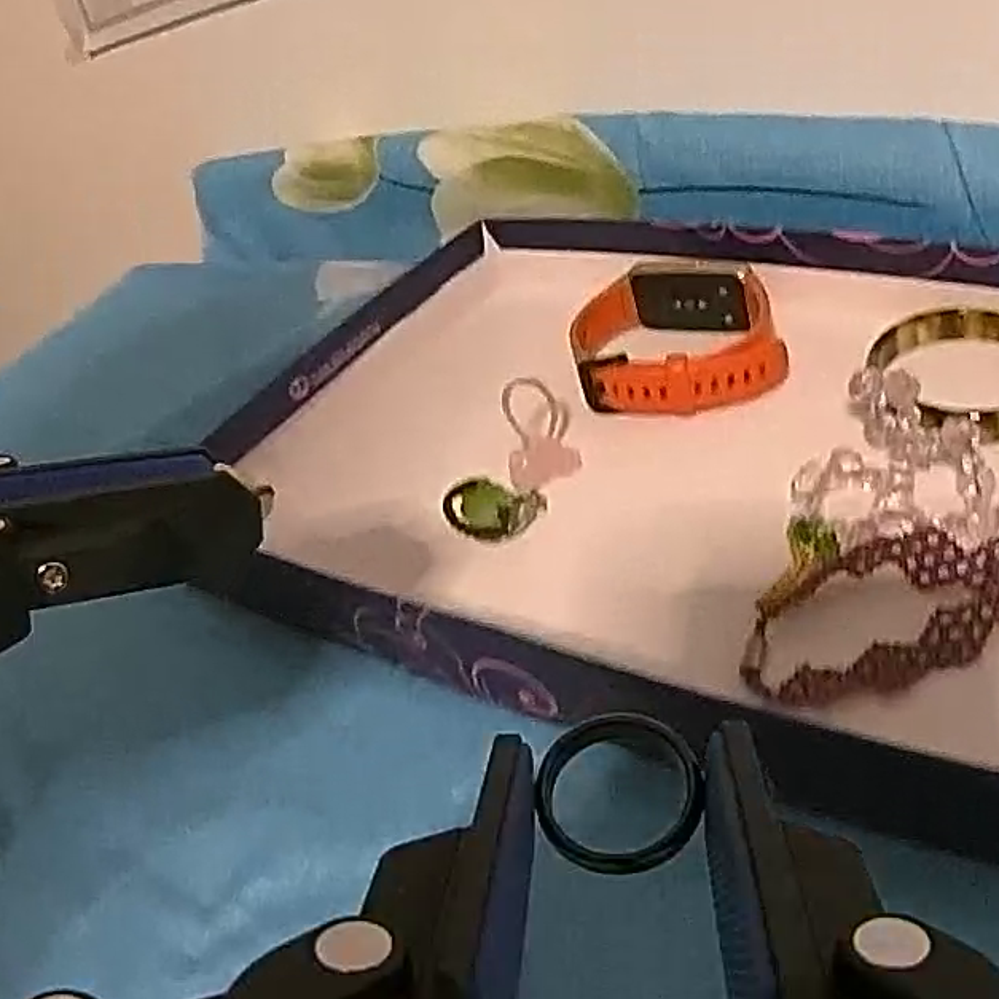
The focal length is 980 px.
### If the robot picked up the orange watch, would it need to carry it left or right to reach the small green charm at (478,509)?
Left.

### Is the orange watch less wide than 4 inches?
Yes.

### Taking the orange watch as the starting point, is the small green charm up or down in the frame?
Down.

